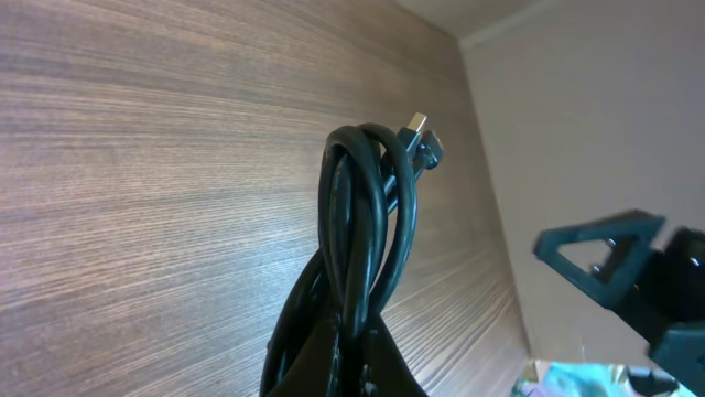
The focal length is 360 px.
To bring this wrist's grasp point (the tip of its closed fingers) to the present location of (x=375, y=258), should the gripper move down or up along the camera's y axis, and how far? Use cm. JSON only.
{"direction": "up", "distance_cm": 1.8}

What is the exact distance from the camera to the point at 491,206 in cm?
82.1

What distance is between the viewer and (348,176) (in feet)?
0.353

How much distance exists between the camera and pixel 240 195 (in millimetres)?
349

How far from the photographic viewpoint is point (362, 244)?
0.323ft

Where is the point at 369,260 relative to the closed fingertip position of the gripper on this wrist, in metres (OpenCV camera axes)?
(0.005, -0.017, 0.000)

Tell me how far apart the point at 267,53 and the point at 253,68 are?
0.033 metres

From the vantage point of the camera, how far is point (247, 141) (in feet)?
1.202

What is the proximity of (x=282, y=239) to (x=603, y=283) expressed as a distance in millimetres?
278

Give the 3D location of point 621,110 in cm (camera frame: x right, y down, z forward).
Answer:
(51.9, -17.1, 68.2)

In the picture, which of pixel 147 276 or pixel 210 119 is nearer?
pixel 147 276

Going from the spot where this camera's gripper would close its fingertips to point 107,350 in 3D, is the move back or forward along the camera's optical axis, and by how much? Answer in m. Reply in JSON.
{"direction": "forward", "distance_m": 0.151}

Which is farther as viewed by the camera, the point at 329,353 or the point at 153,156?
the point at 153,156

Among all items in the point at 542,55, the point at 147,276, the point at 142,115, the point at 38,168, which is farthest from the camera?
the point at 542,55

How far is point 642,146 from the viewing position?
66.9 cm

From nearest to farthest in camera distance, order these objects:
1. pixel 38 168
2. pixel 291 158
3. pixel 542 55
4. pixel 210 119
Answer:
pixel 38 168 < pixel 210 119 < pixel 291 158 < pixel 542 55

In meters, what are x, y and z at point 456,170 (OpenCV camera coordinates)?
(0.209, -0.059, 0.722)

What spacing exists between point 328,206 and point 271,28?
0.387 meters

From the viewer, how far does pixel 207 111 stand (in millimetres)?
340

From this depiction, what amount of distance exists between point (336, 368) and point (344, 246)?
37 millimetres

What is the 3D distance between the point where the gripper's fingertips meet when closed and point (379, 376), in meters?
0.036

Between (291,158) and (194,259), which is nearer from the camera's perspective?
(194,259)

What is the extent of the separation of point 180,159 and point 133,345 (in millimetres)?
152

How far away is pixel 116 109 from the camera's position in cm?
28.1

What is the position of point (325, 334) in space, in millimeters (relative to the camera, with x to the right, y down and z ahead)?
(-6, 28, 75)

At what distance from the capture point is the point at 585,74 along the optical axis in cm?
71.2

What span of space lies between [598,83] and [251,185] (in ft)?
2.342
